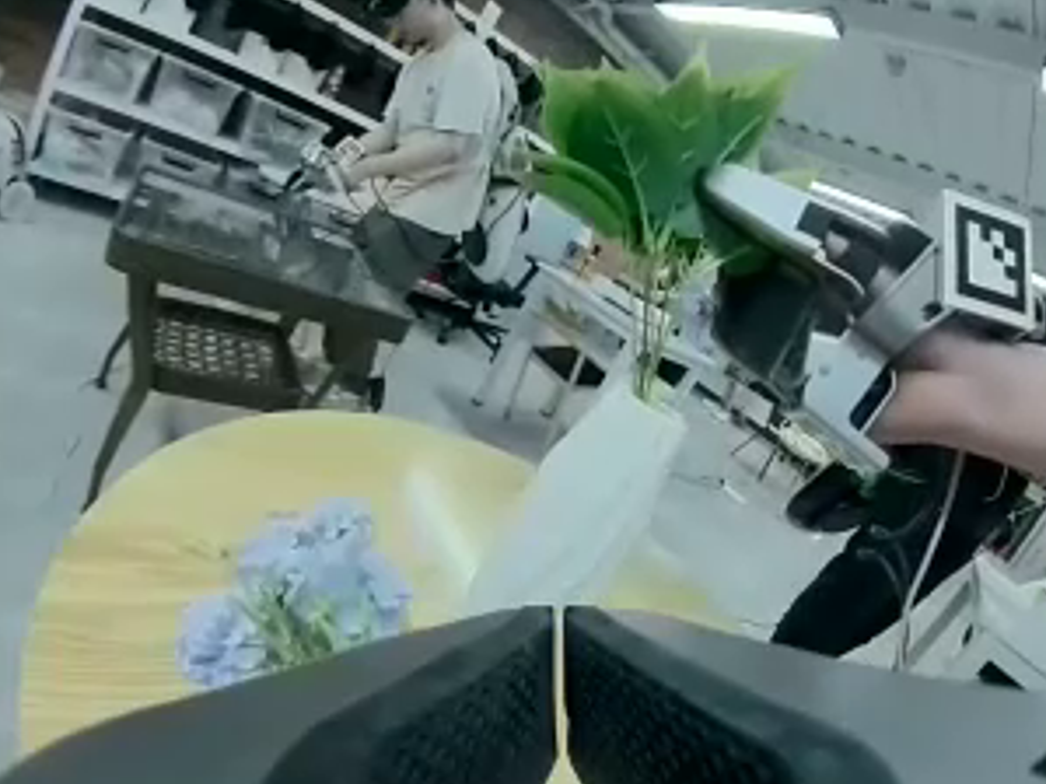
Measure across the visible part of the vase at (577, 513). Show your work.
Real size ≈ 6.5 cm
Edge pixels: (530, 486), (635, 547)
Apparent size = √((635 - 530)² + (547 - 486)²) = 121 px
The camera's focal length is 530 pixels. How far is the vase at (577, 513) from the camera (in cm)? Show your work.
Distance = focal length · real size / apparent size = 530 · 6.5 / 121 = 28.5 cm
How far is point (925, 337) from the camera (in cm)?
23.9
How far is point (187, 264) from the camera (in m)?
0.824
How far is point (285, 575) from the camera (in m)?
0.215
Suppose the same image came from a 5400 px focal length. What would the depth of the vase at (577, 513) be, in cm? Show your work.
Distance = focal length · real size / apparent size = 5400 · 6.5 / 121 = 290.1 cm
